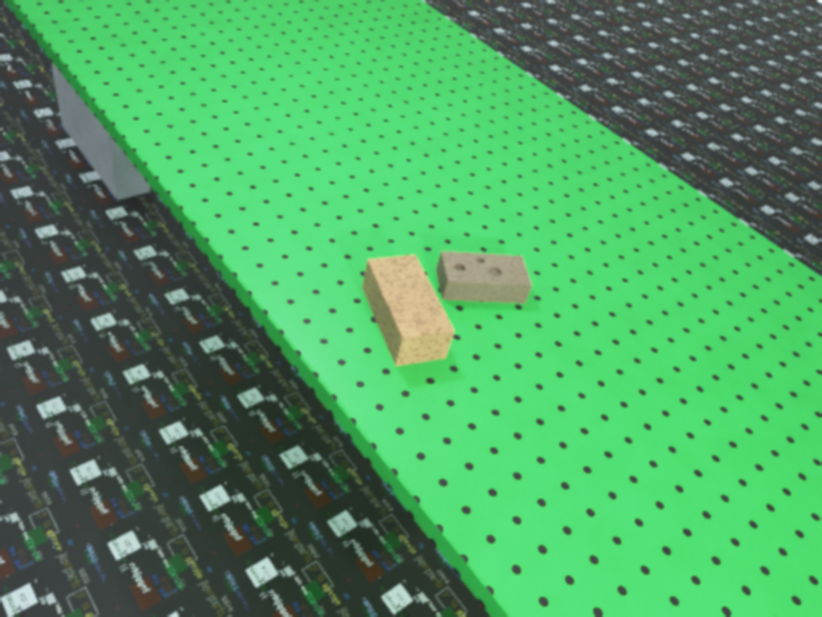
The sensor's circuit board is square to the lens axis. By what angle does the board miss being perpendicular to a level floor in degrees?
44
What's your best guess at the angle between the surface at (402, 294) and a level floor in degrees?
0
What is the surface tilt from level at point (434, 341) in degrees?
89
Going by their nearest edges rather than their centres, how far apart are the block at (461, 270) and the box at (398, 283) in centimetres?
3.0
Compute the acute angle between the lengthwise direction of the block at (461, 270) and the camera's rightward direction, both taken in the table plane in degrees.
7
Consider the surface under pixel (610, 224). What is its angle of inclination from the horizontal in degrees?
0
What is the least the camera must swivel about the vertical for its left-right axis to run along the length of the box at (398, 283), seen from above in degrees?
70
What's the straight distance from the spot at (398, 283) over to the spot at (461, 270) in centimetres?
10.0
